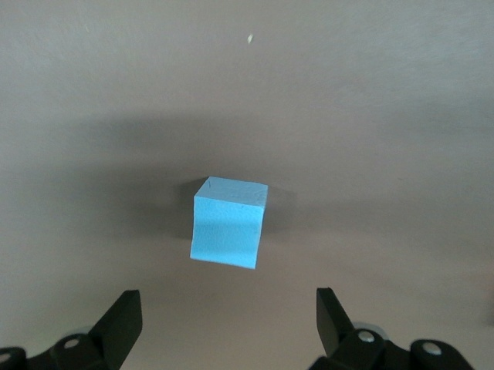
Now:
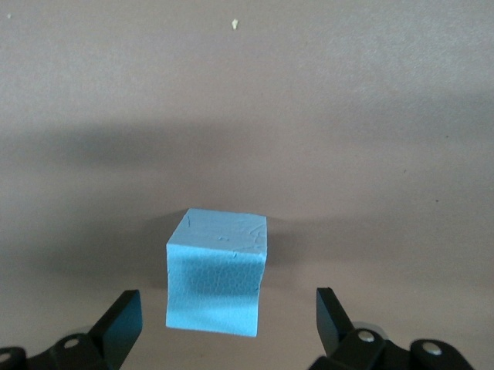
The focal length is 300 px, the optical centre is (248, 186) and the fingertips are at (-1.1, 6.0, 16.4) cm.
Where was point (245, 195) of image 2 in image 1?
[252, 168]
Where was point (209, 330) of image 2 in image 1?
[221, 262]
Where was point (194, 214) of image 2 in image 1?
[213, 180]
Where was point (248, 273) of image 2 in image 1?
[251, 219]
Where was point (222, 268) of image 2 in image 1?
[233, 215]
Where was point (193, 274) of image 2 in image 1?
[212, 219]
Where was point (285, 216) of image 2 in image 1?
[283, 186]
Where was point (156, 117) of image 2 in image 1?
[184, 107]
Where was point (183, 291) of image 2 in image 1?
[204, 231]
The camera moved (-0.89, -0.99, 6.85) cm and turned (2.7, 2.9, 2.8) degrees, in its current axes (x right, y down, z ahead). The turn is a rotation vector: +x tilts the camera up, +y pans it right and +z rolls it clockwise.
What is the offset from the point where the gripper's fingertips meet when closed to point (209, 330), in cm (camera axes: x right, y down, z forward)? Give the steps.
Match in image 1: (221, 262)
Lens distortion: small
With the camera's turn undone = (221, 262) rotated by (-2.7, -2.9, -2.8) degrees = (209, 279)
Shift in y = 279 - 330 = -51 px
Pixels from centre = 279 - 186 = 93 px
Depth = (focal length * move down - pixels from centre * move ahead) / shift = (300 * (-0.99) - 93 * 6.85) / (-51) = (-297 - 637.05) / (-51) = -934.05 / (-51) = 18.3 cm
Right of the camera = (x - centre x) * depth / focal length = (209 - 248) * 18.3 / 300 = -2.4 cm
Down from the camera = (y - centre y) * depth / focal length = (330 - 186) * 18.3 / 300 = 8.8 cm
From the fingertips = (right, down, depth) - fingertips = (-2.4, 8.8, 18.3) - (-1.1, 6.0, 16.4) = (-1.3, 2.8, 1.9) cm
Between the fingers? no
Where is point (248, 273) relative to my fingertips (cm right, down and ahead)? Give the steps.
Match in image 1: (251, 219)
Lens distortion: small
With the camera's turn undone = (251, 219) rotated by (-2.7, -2.9, -2.8) degrees = (238, 234)
Shift in y = 234 - 273 = -39 px
Pixels from centre = 234 - 186 = 48 px
Depth = (focal length * move down - pixels from centre * move ahead) / shift = (300 * (-0.99) - 48 * 6.85) / (-39) = (-297 - 328.8) / (-39) = -625.8 / (-39) = 16.0 cm
Right of the camera = (x - centre x) * depth / focal length = (248 - 248) * 16.0 / 300 = 0.0 cm
Down from the camera = (y - centre y) * depth / focal length = (273 - 186) * 16.0 / 300 = 4.6 cm
From the fingertips = (right, down, depth) - fingertips = (0.0, 4.6, 16.0) - (-1.1, 6.0, 16.4) = (1.1, -1.4, -0.4) cm
Between the fingers? maybe
